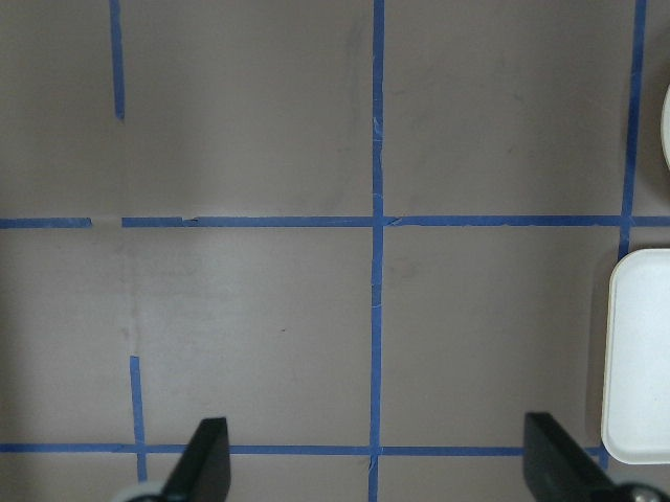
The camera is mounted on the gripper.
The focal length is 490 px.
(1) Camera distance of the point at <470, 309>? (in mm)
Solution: 483 mm
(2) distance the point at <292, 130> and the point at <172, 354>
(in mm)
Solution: 256 mm
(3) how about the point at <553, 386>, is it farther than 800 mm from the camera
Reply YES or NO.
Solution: NO
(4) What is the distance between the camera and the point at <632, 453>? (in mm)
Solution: 497 mm
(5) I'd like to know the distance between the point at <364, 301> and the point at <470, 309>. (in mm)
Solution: 105 mm
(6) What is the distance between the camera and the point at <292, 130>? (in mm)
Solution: 460 mm
